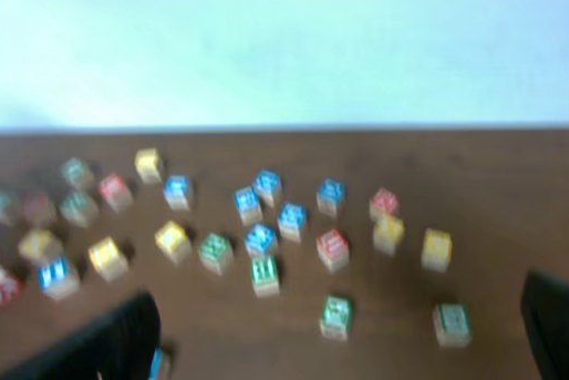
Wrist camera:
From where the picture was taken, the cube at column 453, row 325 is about 38.6 cm away.
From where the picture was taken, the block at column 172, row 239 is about 46.6 cm away.
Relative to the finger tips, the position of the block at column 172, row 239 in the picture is higher.
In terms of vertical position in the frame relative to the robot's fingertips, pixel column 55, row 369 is further down.
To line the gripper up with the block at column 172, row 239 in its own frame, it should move 20.4 cm left and 19.4 cm down.
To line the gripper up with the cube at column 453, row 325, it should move 13.4 cm right and 23.3 cm down.
